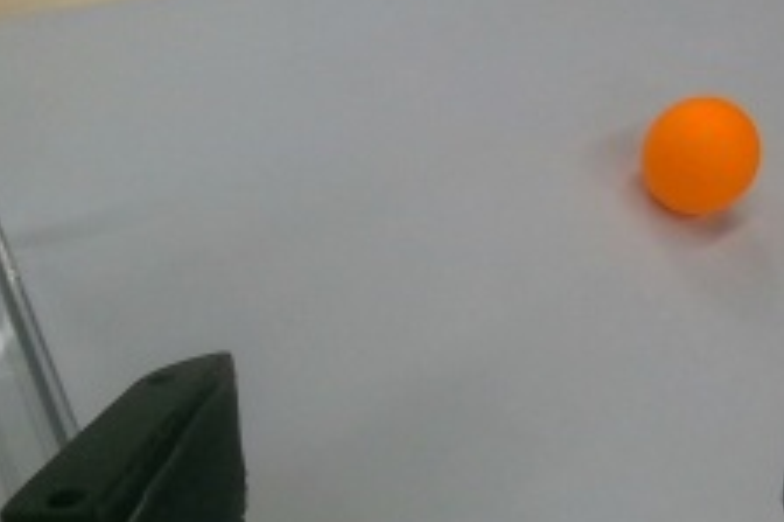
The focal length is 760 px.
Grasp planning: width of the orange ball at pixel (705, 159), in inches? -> approx. 1.5 in
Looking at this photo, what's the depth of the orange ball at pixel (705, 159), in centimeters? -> approx. 25.1 cm
